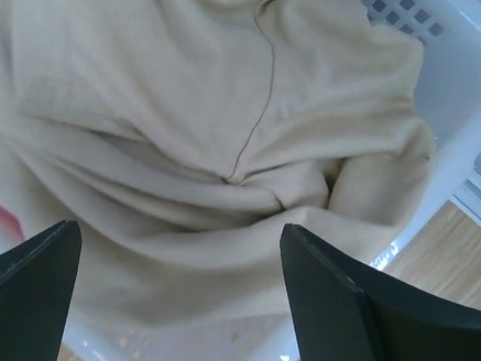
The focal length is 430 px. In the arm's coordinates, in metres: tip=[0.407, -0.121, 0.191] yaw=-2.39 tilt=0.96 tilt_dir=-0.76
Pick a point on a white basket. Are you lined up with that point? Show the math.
White basket: at (465, 42)
Spot straight below the gripper: (188, 231)
Offset right in the picture ≈ 0.140 m
Offset up in the picture ≈ 0.095 m
Picture right, in the arm's axes = (cos(yaw), sin(yaw)) = (cos(-2.39), sin(-2.39)) = (-0.731, -0.683)
Picture up, in the arm's axes = (-sin(yaw), cos(yaw)) = (0.683, -0.731)
Move = offset right × picture right + offset up × picture up = 0.140 × (-0.731, -0.683) + 0.095 × (0.683, -0.731) = (-0.037, -0.165) m
Target = tip + move = (0.407, -0.121) + (-0.037, -0.165) = (0.370, -0.286) m
Length of the move = √((-0.037)² + (-0.165)²) = 0.169 m
Lined up (within 0.02 m)? 0.169 ≥ 0.02, so no
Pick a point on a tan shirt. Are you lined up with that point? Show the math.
Tan shirt: at (195, 107)
Spot straight below the gripper: (188, 231)
Offset right in the picture ≈ 0.005 m
Offset up in the picture ≈ 0.055 m
Picture right, in the arm's axes = (cos(yaw), sin(yaw)) = (cos(-2.39), sin(-2.39)) = (-0.731, -0.683)
Picture up, in the arm's axes = (-sin(yaw), cos(yaw)) = (0.683, -0.731)
Move = offset right × picture right + offset up × picture up = 0.005 × (-0.731, -0.683) + 0.055 × (0.683, -0.731) = (0.034, -0.044) m
Target = tip + move = (0.407, -0.121) + (0.034, -0.044) = (0.441, -0.165) m
Length of the move = √(0.034² + (-0.044)²) = 0.056 m
Lined up (within 0.02 m)? 0.056 ≥ 0.02, so no
